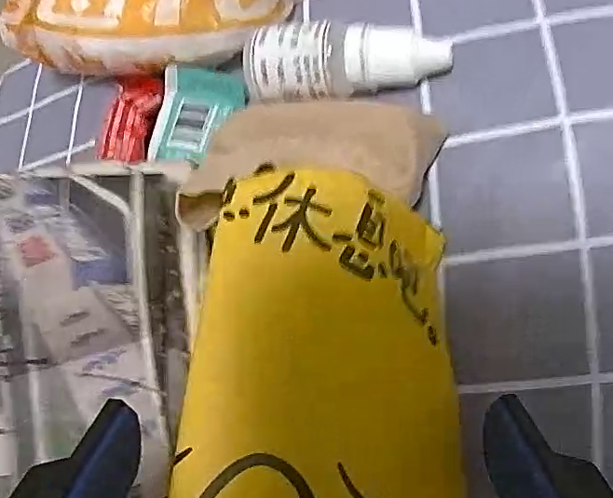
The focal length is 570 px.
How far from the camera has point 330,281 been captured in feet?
0.379

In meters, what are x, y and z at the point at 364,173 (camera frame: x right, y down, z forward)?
(0.014, -0.018, 0.139)

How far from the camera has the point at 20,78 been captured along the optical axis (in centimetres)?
27.2

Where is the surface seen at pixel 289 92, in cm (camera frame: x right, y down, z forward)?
(-0.5, -4.5, 16.1)

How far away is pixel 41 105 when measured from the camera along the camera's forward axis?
25.4cm

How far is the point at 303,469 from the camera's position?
0.102m

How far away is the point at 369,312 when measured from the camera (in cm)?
11.6

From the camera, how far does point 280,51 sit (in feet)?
0.521

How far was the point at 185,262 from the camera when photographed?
0.526ft

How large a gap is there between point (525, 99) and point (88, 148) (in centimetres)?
17.1

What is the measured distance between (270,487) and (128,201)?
91 mm

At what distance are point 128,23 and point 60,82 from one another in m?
0.089

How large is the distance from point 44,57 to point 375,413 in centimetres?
19.8

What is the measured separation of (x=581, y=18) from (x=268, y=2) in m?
0.101

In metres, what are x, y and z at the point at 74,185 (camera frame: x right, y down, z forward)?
(-0.066, -0.018, 0.154)

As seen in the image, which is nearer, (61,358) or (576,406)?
(576,406)

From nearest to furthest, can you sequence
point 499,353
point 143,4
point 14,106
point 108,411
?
point 108,411, point 499,353, point 143,4, point 14,106

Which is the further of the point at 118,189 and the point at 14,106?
the point at 14,106

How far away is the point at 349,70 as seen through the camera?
15.6 cm

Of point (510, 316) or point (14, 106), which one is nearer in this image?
point (510, 316)

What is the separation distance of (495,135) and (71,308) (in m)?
0.127

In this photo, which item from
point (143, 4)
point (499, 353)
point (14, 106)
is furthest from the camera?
point (14, 106)

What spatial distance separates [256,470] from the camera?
102 mm
